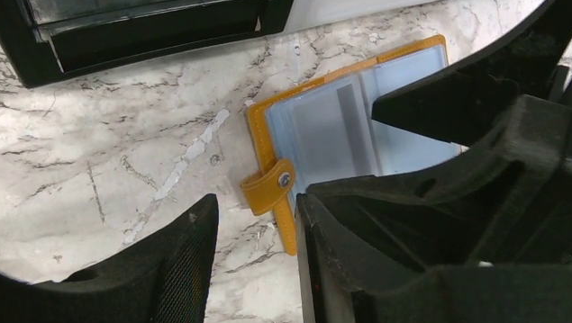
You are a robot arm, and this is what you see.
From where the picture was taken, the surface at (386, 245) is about 0.171 m away.
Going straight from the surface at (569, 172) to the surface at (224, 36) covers 0.145 m.
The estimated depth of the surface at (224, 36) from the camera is 0.182 m.
